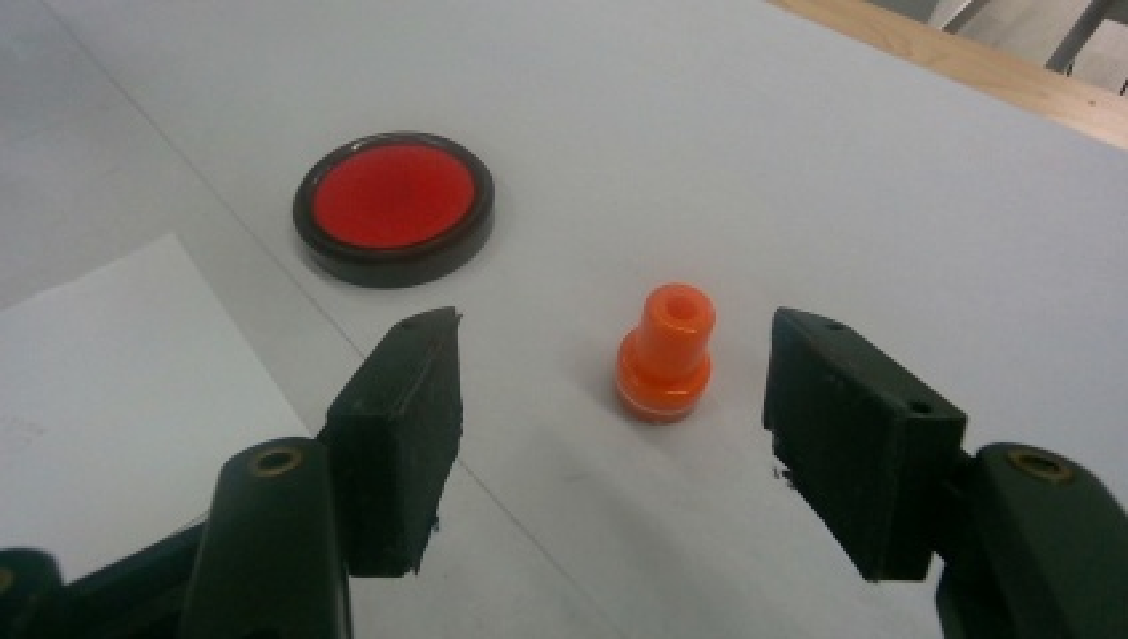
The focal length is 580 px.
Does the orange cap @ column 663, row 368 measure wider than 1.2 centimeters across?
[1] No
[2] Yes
[2] Yes
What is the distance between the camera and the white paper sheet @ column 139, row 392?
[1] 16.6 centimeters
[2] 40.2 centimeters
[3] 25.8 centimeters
[1] 16.6 centimeters
